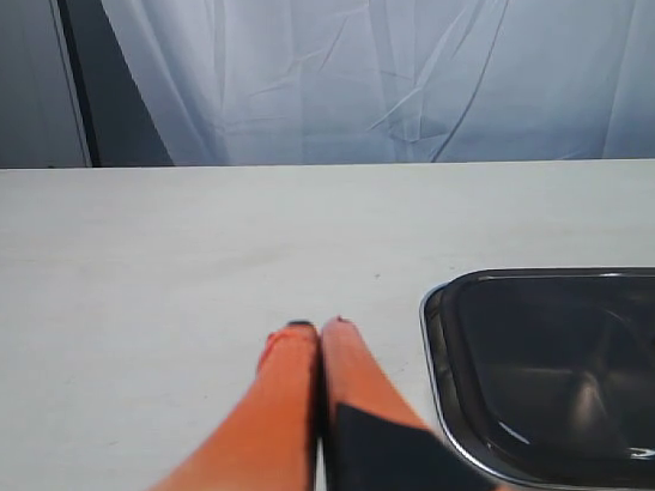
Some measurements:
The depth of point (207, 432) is 356 mm.
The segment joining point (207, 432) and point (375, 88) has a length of 514 mm.
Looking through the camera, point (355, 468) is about 70 mm away.
